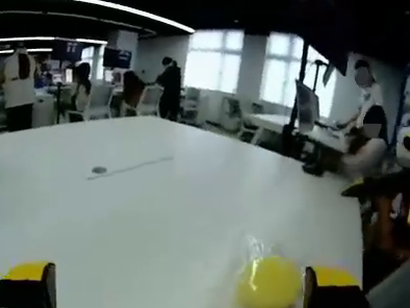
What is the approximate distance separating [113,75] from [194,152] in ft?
10.395

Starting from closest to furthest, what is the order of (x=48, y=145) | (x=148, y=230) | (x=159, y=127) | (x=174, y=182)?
(x=148, y=230), (x=174, y=182), (x=48, y=145), (x=159, y=127)

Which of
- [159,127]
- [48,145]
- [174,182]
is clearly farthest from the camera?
[159,127]

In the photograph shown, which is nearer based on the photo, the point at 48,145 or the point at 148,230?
the point at 148,230

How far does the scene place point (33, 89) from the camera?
5.968 feet

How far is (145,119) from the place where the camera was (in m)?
1.196

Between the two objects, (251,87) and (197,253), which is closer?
(197,253)

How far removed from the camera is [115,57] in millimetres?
3097

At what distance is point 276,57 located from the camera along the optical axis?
4.022 meters

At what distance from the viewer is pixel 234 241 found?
13.38 inches

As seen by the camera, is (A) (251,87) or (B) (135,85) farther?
(A) (251,87)

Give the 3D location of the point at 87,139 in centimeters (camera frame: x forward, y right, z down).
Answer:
(71.6, -42.0, -5.8)

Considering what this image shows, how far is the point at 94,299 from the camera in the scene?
0.182 meters

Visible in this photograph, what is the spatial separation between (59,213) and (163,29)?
5.990 meters

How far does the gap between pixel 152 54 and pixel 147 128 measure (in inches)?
214.75

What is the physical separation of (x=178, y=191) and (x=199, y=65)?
5052mm

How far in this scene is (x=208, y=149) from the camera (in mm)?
814

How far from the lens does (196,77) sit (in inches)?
200.66

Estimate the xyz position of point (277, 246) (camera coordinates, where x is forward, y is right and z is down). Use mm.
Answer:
(339, 126, 154)

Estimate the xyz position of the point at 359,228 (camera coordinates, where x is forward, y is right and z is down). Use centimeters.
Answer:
(41.7, 38.3, 17.2)

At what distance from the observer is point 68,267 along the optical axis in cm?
21.1

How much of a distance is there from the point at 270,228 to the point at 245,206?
8.2 cm

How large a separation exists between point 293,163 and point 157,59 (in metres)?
5.619
